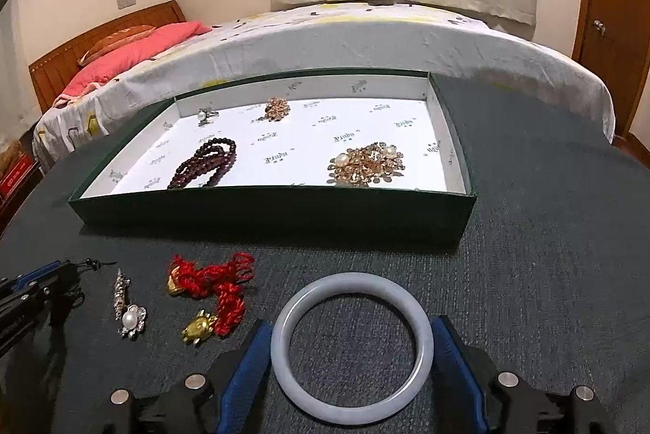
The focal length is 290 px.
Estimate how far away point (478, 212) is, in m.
0.167
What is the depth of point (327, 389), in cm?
10.8
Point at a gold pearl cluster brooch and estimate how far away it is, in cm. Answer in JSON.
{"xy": [377, 161], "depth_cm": 18.4}
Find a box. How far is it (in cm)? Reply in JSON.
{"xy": [277, 192], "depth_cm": 13.8}
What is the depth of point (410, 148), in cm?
21.0
